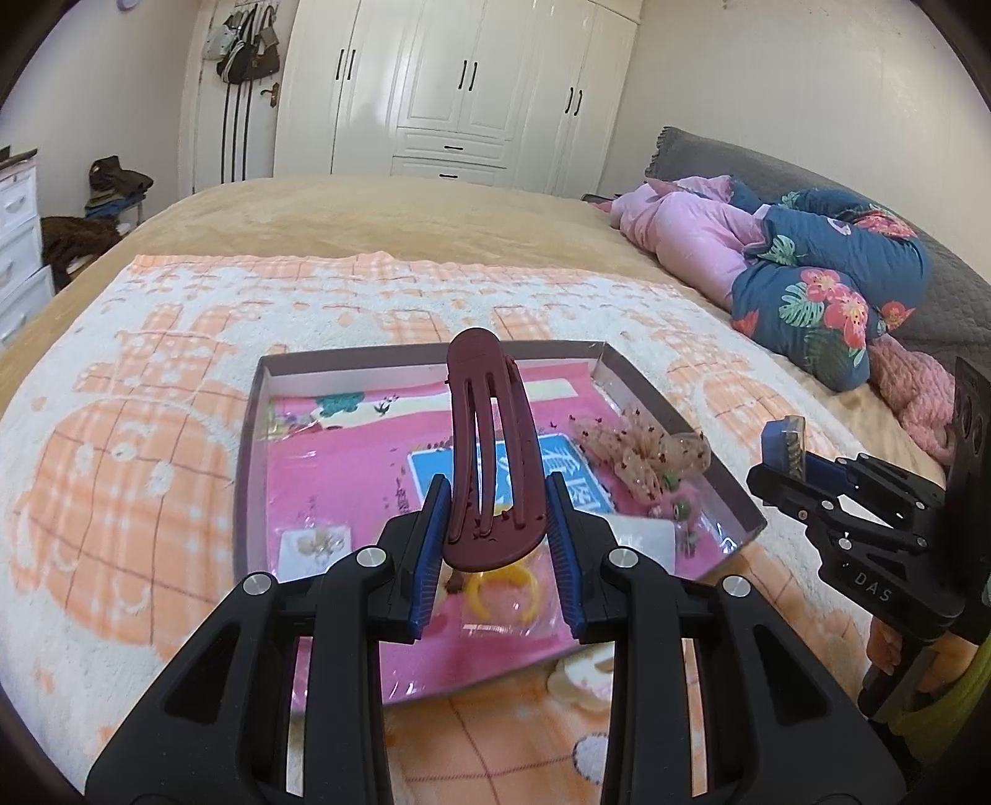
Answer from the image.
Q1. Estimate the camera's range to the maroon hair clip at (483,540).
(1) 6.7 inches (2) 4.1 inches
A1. (2) 4.1 inches

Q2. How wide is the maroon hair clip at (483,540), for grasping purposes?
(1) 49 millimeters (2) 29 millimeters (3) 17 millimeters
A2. (2) 29 millimeters

